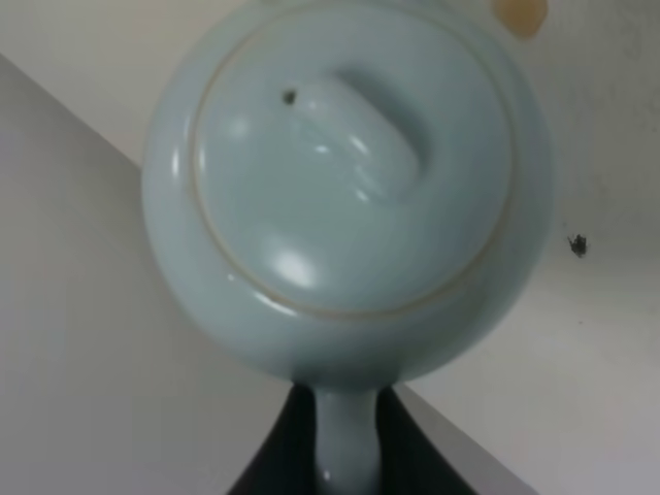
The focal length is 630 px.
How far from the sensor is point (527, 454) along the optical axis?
36.5 cm

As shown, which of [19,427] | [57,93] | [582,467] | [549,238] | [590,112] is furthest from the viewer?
[57,93]

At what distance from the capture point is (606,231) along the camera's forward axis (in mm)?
215

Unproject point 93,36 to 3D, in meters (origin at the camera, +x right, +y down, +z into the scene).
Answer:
(-0.139, -0.123, 0.376)

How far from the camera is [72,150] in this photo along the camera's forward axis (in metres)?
0.51

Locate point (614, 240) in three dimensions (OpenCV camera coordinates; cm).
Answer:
(9.8, -0.1, 21.6)

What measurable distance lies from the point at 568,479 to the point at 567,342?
12.4cm

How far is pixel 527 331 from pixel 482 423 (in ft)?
0.37

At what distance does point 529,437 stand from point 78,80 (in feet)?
1.21

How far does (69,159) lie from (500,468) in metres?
0.39

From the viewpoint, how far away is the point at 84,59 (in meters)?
0.41

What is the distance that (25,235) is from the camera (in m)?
0.47

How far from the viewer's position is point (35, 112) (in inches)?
20.25

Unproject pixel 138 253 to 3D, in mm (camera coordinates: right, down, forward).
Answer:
(-142, 7, 472)

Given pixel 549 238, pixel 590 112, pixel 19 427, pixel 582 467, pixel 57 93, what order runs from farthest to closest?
1. pixel 57 93
2. pixel 19 427
3. pixel 582 467
4. pixel 549 238
5. pixel 590 112

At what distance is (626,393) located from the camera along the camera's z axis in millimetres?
268

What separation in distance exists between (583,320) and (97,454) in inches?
12.12

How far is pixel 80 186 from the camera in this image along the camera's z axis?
1.614 ft

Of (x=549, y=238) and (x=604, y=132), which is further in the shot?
(x=549, y=238)

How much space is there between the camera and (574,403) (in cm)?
29.9

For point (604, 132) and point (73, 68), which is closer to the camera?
point (604, 132)

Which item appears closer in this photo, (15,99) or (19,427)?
(19,427)
